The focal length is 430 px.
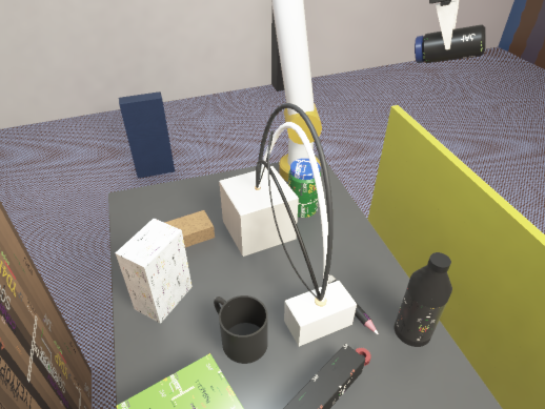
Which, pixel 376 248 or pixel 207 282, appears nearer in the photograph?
pixel 207 282

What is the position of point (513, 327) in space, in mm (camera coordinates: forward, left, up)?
(903, -493, -252)

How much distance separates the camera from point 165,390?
62.2cm

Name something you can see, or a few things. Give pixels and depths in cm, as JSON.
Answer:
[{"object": "box", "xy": [315, 401], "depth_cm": 63.2}, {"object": "jar", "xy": [458, 48], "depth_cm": 91.2}, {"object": "mug", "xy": [243, 323], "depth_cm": 77.8}, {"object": "bottle", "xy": [424, 302], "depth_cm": 67.6}]

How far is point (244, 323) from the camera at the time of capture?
2.552 ft

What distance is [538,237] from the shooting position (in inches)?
31.79

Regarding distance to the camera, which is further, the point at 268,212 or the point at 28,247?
the point at 28,247

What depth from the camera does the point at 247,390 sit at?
0.687 metres

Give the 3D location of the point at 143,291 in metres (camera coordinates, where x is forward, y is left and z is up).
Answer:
(0.732, 0.223, -0.151)

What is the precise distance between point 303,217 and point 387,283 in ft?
0.790

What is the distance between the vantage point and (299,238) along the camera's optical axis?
28.35 inches

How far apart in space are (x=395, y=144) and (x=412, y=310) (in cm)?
61.2

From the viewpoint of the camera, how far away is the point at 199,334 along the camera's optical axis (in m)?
0.763

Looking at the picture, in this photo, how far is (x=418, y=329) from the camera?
28.37 inches

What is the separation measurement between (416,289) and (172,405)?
1.327 feet

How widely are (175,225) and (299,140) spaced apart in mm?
349

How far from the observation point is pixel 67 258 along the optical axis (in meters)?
1.940

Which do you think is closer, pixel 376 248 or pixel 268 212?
pixel 268 212
